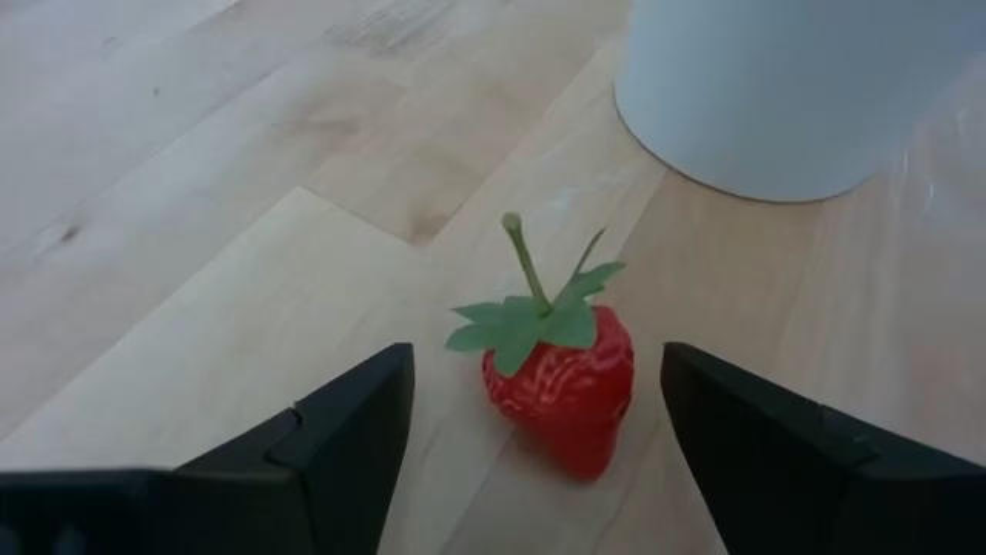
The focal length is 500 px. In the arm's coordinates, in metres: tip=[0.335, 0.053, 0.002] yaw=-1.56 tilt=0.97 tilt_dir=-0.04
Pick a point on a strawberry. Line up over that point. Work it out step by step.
Strawberry: at (558, 378)
Where the gripper would land: (543, 369)
Gap right in the image ≈ 0.000 m
Gap up in the image ≈ -0.009 m
Image right, in the arm's axes = (cos(yaw), sin(yaw)) = (cos(-1.56), sin(-1.56)) = (0.011, -1.000)
Image up, in the arm's axes = (-sin(yaw), cos(yaw)) = (1.000, 0.011)
Move = gap right · image right + gap up · image up = 0.000 · (0.011, -1.000) + (-0.009) · (1.000, 0.011) = (-0.009, 0.000) m
Goal = tip + move = (0.335, 0.053) + (-0.009, 0.000) = (0.326, 0.053) m
Distance to move = √((-0.009)² + 0.000²) = 0.009 m
Already lined up (within 0.02 m)? 0.009 < 0.02, so yes
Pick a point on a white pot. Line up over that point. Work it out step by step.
White pot: at (786, 93)
Where the gripper would land: (543, 369)
Gap right in the image ≈ 0.063 m
Gap up in the image ≈ 0.066 m
Image right, in the arm's axes = (cos(yaw), sin(yaw)) = (cos(-1.56), sin(-1.56)) = (0.011, -1.000)
Image up, in the arm's axes = (-sin(yaw), cos(yaw)) = (1.000, 0.011)
Move = gap right · image right + gap up · image up = 0.063 · (0.011, -1.000) + 0.066 · (1.000, 0.011) = (0.067, -0.062) m
Goal = tip + move = (0.335, 0.053) + (0.067, -0.062) = (0.402, -0.009) m
Distance to move = √(0.067² + (-0.062)²) = 0.091 m
Already lined up (within 0.02 m)? 0.091 ≥ 0.02, so no
